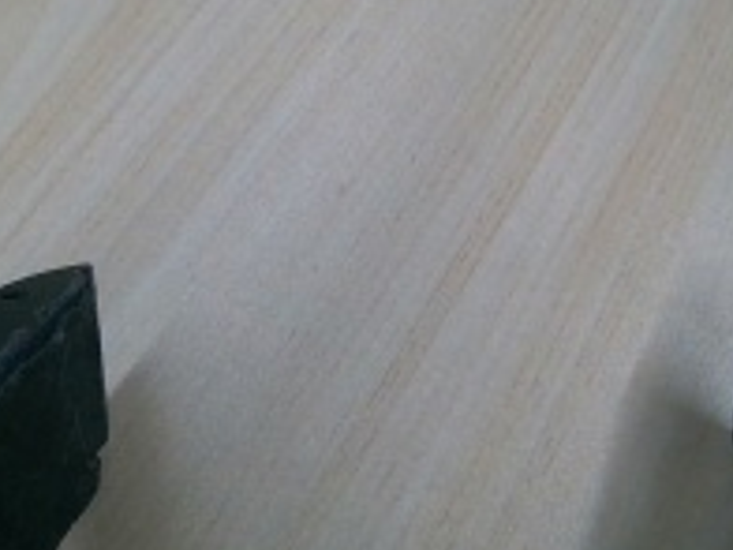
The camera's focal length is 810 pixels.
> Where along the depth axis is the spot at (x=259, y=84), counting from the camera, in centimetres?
The spot at (x=259, y=84) has a depth from the camera of 13.0cm.
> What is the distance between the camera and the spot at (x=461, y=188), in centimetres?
The distance between the lens and the spot at (x=461, y=188) is 12.2cm.
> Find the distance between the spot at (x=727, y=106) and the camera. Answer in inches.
In camera coordinates, the spot at (x=727, y=106) has a depth of 5.1in.
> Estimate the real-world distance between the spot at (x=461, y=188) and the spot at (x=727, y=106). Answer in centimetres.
The spot at (x=727, y=106) lies at a distance from the spot at (x=461, y=188) of about 4.7cm.
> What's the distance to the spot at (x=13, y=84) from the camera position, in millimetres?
The distance between the lens and the spot at (x=13, y=84) is 129mm.
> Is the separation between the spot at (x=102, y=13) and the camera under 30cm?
yes
